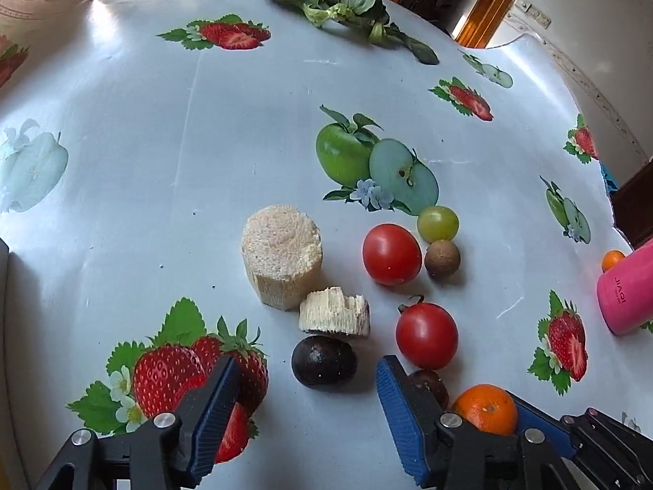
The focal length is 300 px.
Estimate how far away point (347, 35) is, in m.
0.230
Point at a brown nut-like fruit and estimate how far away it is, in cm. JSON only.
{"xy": [442, 258], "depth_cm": 15.2}
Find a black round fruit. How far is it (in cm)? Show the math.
Position in the image: (324, 360)
Endpoints: (291, 361), (357, 361)
Size in the image = 357 - 291 = 66 px
Real size ~ 2.7 cm
Distance = focal length * real size / size in the image = 300 * 2.7 / 66 = 12.3 cm
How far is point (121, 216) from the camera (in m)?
0.135
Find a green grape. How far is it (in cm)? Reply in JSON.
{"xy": [438, 223], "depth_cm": 15.8}
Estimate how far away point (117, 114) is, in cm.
14.6
